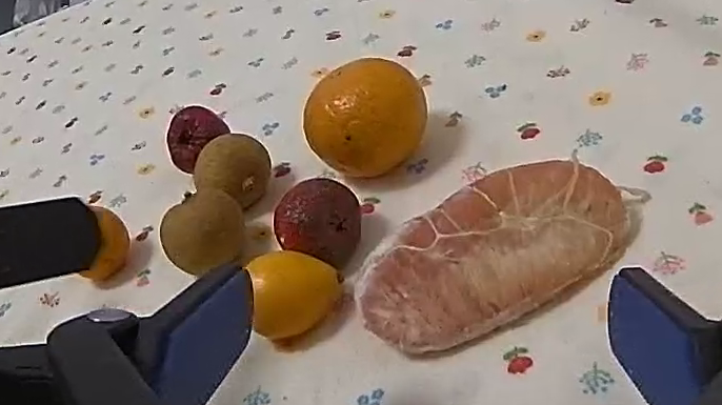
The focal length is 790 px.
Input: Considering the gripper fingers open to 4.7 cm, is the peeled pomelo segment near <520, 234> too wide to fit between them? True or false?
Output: False.
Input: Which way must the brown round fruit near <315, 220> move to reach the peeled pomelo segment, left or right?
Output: Right.
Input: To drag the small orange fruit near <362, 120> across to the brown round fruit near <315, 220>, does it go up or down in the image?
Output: Down.
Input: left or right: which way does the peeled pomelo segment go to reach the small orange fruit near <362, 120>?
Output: Left.
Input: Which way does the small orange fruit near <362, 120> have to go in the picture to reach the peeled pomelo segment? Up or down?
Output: Down.
